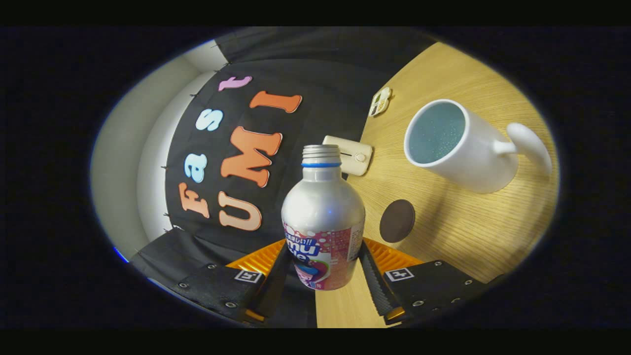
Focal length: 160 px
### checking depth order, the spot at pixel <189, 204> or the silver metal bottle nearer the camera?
the silver metal bottle

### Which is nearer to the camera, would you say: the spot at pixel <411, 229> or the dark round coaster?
the spot at pixel <411, 229>

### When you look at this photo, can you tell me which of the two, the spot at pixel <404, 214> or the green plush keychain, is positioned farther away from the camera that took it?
no green plush keychain visible

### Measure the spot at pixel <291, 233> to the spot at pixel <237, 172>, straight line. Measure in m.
~0.805 m

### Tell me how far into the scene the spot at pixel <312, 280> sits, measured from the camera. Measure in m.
~0.119 m

